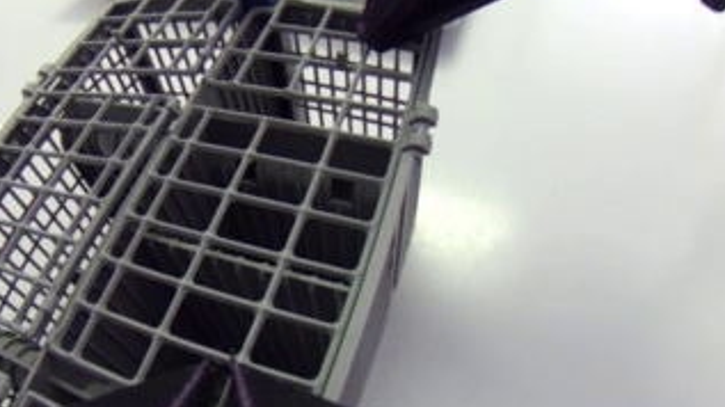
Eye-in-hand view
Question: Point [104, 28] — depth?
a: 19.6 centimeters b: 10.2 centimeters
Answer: a

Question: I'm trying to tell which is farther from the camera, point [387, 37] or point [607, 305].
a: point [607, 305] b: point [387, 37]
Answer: a

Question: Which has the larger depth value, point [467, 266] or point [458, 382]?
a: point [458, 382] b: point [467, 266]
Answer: b

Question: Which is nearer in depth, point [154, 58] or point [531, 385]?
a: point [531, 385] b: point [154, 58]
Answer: b

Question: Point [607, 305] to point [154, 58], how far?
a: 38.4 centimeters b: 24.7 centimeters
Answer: b

